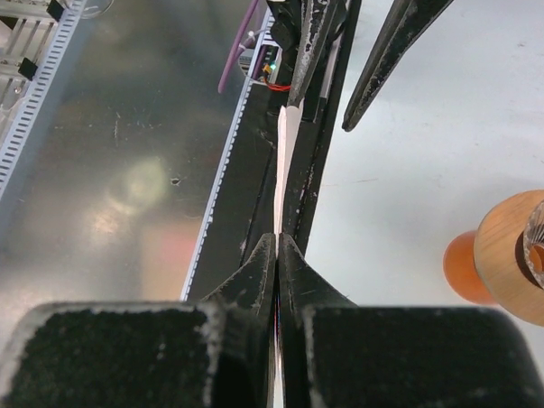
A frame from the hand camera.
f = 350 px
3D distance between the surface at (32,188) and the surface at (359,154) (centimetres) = 50.4
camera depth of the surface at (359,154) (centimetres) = 49.1
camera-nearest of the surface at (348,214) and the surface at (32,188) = surface at (348,214)
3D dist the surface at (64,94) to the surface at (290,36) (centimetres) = 40.7
